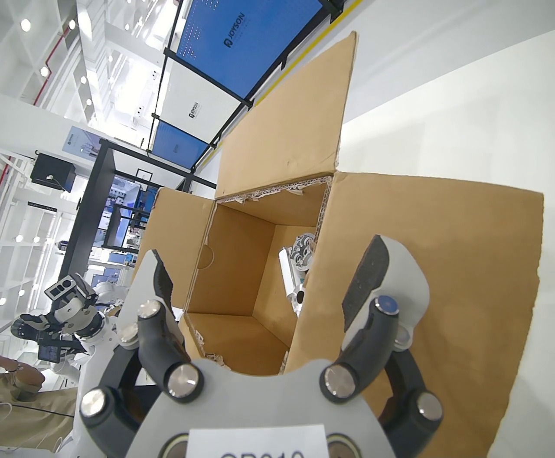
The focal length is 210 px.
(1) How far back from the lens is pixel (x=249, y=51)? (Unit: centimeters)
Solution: That's 213.8cm.
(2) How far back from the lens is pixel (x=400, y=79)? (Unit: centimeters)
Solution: That's 104.9cm.
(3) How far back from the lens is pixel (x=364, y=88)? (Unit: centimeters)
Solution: That's 126.1cm.
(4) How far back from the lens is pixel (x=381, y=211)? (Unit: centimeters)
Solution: That's 15.3cm.
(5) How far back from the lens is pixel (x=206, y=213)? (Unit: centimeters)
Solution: That's 43.9cm.
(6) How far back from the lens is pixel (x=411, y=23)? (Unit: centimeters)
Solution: That's 105.7cm.
